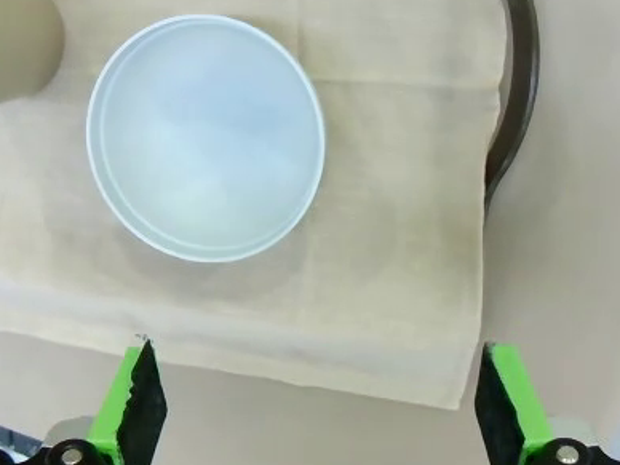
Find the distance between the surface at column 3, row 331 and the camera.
around 38.2 centimetres
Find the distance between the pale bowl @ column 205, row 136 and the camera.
around 29.3 centimetres
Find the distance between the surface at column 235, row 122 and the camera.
around 29.1 centimetres
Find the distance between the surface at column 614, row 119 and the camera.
around 27.7 centimetres
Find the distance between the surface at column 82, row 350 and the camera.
around 37.3 centimetres
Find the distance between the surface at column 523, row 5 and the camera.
around 23.9 centimetres
